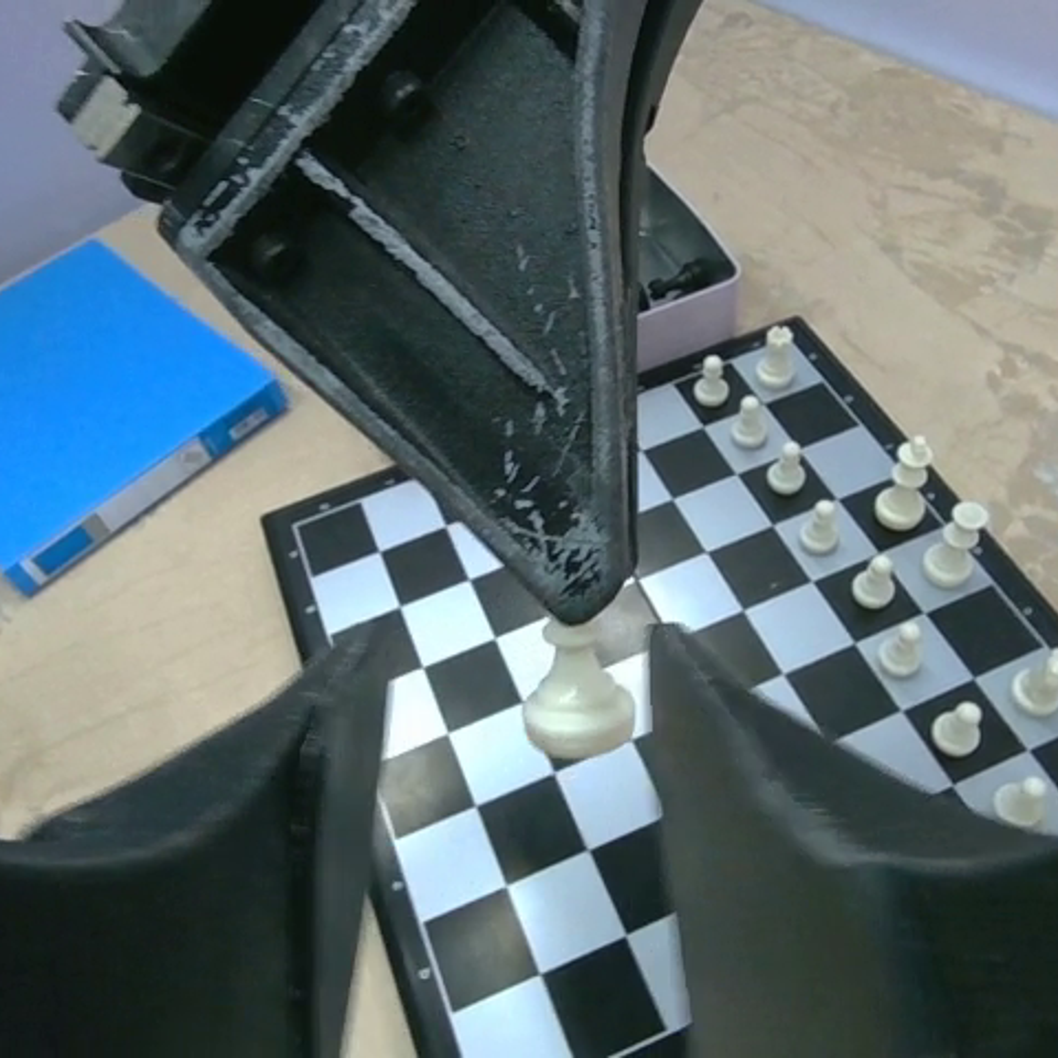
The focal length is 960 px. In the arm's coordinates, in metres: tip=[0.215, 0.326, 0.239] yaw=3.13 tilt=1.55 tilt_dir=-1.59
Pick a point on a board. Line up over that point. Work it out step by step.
Board: at (519, 887)
Going straight down, the gripper lands at: (605, 976)
Error right in the picture ≈ -0.028 m
Error up in the picture ≈ 0.030 m
Picture right, in the arm's axes = (cos(yaw), sin(yaw)) = (cos(3.13), sin(3.13)) = (-1.000, 0.012)
Picture up, in the arm's axes = (-sin(yaw), cos(yaw)) = (-0.012, -1.000)
Move = error right × picture right + error up × picture up = -0.028 × (-1.000, 0.012) + 0.030 × (-0.012, -1.000) = (0.028, -0.030) m
Goal = tip + move = (0.215, 0.326) + (0.028, -0.030) = (0.243, 0.296) m
Length of the move = √(0.028² + (-0.030)²) = 0.041 m
Lined up before the move (within 0.02 m)? 0.041 ≥ 0.02, so no
